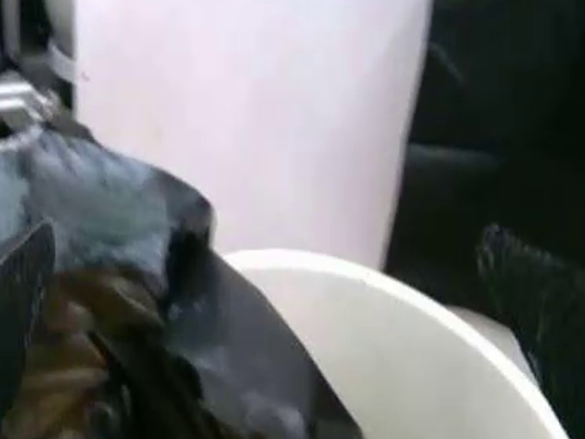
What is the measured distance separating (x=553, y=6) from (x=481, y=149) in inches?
3.42

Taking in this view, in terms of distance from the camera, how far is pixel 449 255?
1.506 feet

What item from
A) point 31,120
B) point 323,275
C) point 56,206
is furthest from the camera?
point 323,275

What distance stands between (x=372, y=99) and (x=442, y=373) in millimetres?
231

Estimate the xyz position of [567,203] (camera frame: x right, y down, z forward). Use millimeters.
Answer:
(196, -8, 399)

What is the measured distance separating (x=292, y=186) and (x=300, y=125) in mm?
55

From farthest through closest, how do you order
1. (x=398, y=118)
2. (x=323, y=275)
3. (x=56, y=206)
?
(x=398, y=118) > (x=323, y=275) > (x=56, y=206)

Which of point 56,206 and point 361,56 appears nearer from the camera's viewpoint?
point 56,206

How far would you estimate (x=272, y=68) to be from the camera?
1.887ft

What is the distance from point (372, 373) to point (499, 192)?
15.2 centimetres

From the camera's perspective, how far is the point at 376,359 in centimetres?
36.9

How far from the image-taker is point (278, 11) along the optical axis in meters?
0.56

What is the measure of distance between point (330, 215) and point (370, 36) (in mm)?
148

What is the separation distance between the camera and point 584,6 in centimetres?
36.5

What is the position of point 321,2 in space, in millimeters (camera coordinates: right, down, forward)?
(27, -165, 523)

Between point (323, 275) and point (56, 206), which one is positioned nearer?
point (56, 206)

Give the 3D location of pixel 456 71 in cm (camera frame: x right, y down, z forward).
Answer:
(12.2, -8.4, 40.7)

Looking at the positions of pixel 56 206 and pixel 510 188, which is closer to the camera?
pixel 56 206

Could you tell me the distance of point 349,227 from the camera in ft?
1.81

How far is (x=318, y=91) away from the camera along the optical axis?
1.789ft

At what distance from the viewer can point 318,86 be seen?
0.54 meters

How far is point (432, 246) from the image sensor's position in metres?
0.46

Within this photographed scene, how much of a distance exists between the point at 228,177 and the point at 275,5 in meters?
0.18
